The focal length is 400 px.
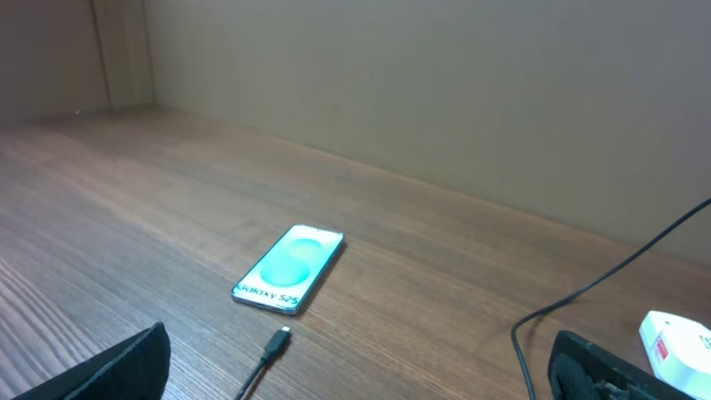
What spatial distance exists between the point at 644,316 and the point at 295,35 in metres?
0.66

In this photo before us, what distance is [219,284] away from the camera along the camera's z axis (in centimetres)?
38.8

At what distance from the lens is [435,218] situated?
55.2 cm

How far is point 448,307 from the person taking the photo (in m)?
0.39

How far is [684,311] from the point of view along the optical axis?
406 mm

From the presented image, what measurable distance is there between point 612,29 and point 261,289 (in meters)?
0.50

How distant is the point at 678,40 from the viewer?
43.9 centimetres

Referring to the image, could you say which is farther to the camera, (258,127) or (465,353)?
(258,127)

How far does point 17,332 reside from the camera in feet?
1.04

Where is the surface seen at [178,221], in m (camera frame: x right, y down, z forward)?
(-0.219, 0.026, 0.490)

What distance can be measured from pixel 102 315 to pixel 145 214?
0.608ft

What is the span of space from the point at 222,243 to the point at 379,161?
1.128 ft

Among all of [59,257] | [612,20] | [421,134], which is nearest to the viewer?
[59,257]

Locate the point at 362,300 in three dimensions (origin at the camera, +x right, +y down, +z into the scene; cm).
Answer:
(0.7, 9.8, 38.4)

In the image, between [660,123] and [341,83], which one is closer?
[660,123]

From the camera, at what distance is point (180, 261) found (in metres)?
0.42

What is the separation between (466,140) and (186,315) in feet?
1.50

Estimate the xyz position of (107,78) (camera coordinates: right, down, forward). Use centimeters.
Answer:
(-56.0, -27.4, 89.4)

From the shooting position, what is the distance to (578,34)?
1.596ft

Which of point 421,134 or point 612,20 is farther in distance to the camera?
point 421,134

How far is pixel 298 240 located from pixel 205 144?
0.39 meters

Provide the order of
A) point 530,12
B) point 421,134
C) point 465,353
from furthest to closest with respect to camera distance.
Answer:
1. point 421,134
2. point 530,12
3. point 465,353

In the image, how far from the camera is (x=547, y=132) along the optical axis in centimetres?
54.6
